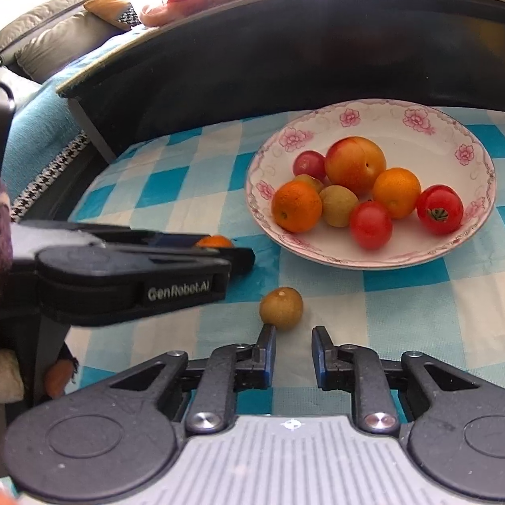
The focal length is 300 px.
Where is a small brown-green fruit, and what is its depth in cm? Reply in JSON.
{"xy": [281, 308], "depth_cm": 15.1}
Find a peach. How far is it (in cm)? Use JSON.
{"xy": [355, 165], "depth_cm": 18.7}
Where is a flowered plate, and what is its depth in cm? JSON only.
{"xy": [429, 121], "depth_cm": 21.5}
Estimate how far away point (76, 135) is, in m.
0.366
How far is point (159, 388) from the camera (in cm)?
6.8
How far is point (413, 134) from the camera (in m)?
0.227
